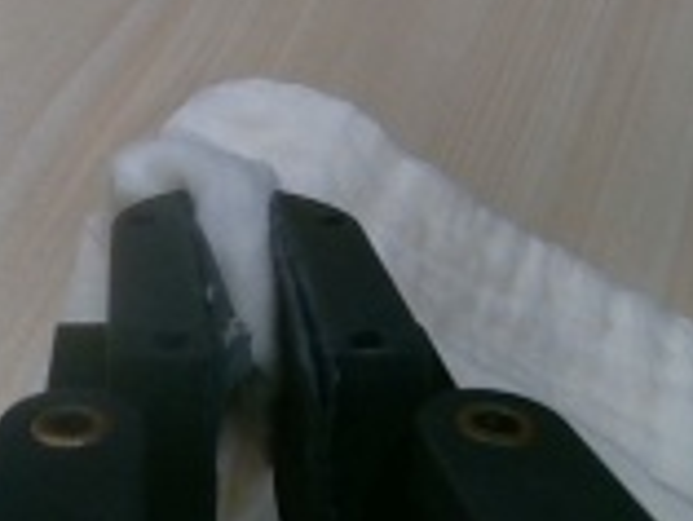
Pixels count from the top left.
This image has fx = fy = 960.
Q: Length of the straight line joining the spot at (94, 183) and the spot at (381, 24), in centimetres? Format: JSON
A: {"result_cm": 8.0}
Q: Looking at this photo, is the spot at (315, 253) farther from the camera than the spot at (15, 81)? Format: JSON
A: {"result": false}
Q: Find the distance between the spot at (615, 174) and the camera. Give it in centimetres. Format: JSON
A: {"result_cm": 22.4}
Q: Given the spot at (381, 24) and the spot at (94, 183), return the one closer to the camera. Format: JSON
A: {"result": "spot at (94, 183)"}
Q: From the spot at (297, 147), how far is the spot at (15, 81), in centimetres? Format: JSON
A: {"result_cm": 5.3}
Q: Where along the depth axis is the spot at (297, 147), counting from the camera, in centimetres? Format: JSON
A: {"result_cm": 17.1}
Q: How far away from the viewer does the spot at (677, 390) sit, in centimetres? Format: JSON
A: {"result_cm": 19.0}
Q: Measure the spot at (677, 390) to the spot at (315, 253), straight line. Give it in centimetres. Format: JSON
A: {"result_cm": 11.4}
